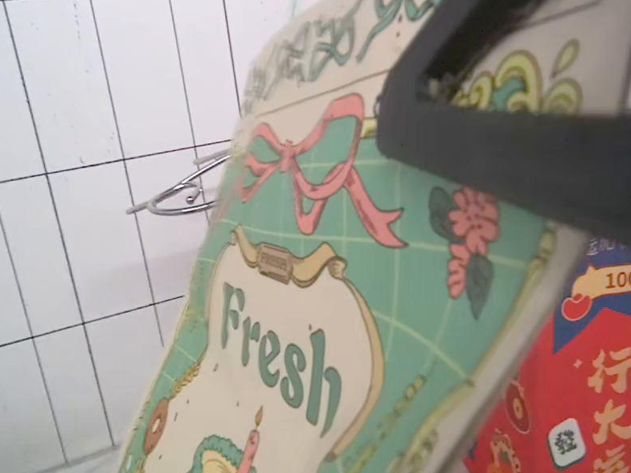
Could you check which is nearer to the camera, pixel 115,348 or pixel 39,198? Pixel 39,198
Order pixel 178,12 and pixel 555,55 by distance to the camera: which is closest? Pixel 555,55
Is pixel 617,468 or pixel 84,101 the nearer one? Pixel 617,468
